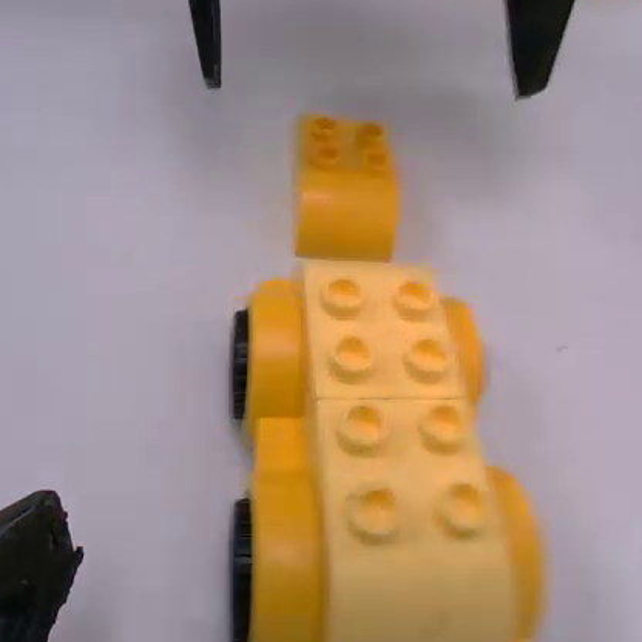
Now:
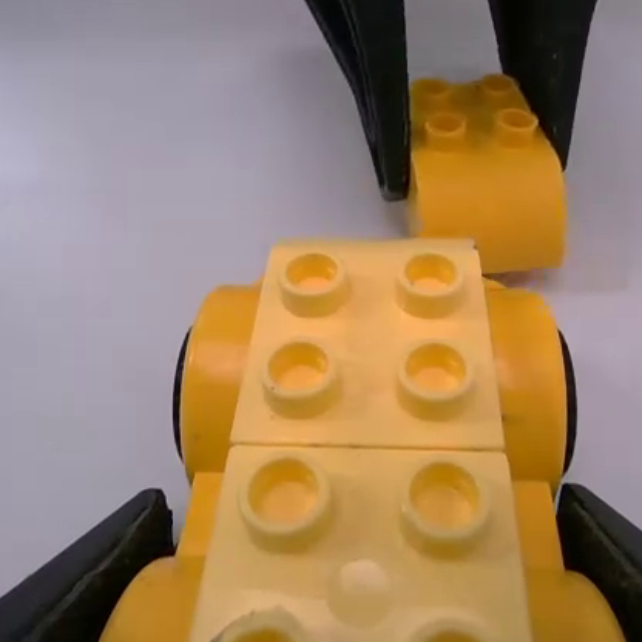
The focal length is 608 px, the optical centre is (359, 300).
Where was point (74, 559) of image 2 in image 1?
on the gripper
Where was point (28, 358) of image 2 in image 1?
[74, 309]
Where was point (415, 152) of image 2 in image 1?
moved
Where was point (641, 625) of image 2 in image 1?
on the gripper
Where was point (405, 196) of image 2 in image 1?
moved
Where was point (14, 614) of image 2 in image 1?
on the gripper
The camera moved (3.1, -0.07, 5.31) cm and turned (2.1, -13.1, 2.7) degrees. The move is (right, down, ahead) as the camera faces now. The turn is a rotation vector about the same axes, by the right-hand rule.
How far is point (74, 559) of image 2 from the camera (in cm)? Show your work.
In image 1: it moves with the camera, so can't triangulate
Depth ≈ 7.0 cm
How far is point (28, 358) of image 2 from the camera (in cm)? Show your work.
In image 1: (74, 309)
Lens distortion: small
Without the rotation = (74, 309) rotated by (-2.1, 13.1, -2.7) degrees = (230, 339)
Shift in x = 230 − 28 = 202 px
Pixels from centre = 230 − 359 = -129 px
Depth = (focal length × move right − pixels from centre × move ahead) ÷ shift = (608 × 3.1 − (-129) × 5.31) ÷ 202 = (1884.8 − (-684.99)) ÷ 202 = 2569.79 ÷ 202 = 12.7 cm
